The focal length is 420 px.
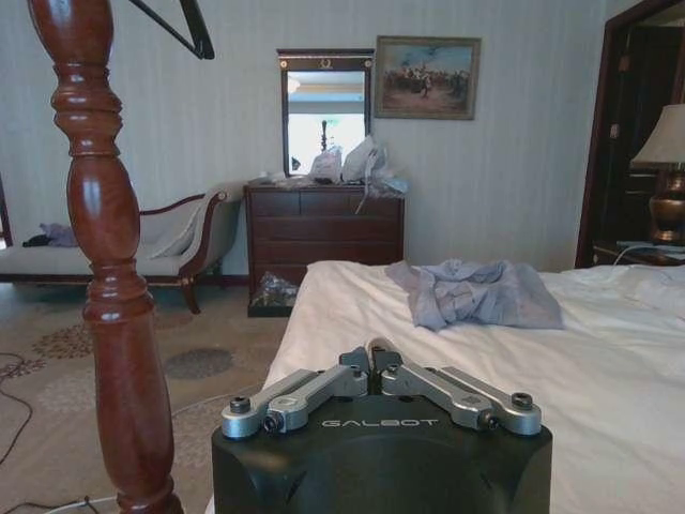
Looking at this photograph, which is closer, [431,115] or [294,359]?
[294,359]

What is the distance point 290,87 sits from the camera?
10.796 ft

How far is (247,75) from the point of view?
3.304 meters

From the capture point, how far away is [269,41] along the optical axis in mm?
3253

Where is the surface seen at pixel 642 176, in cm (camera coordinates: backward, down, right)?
(-316.2, -65.2, 226.1)

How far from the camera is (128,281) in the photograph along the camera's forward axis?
0.557 meters

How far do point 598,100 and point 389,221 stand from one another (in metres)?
1.943

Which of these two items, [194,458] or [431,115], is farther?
[431,115]

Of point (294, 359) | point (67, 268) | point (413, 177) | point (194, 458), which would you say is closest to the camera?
point (294, 359)

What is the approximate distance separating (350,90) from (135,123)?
174.7cm

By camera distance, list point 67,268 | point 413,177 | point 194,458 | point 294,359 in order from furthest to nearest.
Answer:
point 413,177, point 67,268, point 194,458, point 294,359

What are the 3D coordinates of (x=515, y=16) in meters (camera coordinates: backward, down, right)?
(-3.213, -1.888, 1.318)

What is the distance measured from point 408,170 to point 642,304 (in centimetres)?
241.1

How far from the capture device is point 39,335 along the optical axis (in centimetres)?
253.2

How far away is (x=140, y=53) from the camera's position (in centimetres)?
326.4

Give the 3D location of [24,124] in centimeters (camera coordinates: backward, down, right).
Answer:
(-335.8, -110.4, -256.4)

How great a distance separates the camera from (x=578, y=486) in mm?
533

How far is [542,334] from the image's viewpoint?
3.346 feet

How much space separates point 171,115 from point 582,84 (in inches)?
129.21

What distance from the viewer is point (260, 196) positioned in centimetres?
301.7

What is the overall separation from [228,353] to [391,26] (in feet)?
8.822

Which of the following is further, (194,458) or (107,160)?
(194,458)

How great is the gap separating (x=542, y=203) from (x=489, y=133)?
745mm
